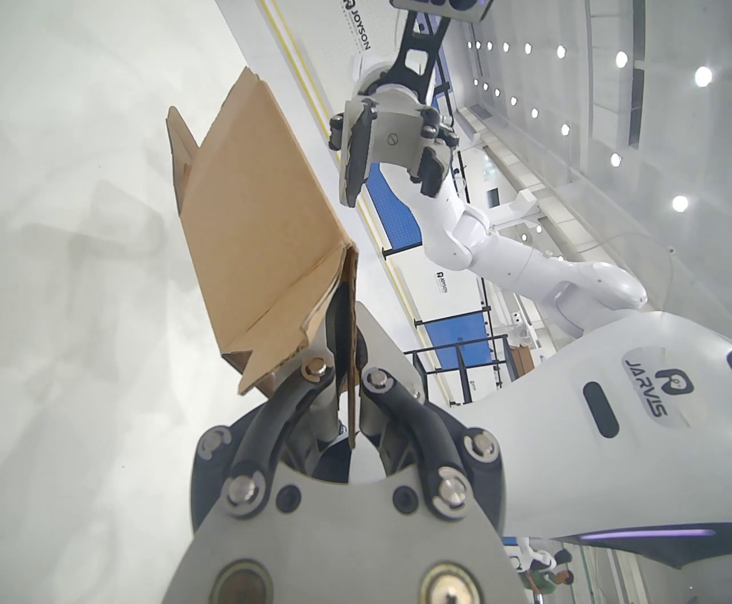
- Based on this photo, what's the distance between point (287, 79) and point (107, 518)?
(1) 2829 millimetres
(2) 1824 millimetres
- 1
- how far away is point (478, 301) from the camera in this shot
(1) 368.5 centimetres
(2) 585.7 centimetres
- 1
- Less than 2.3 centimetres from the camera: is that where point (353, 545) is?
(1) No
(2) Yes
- 1
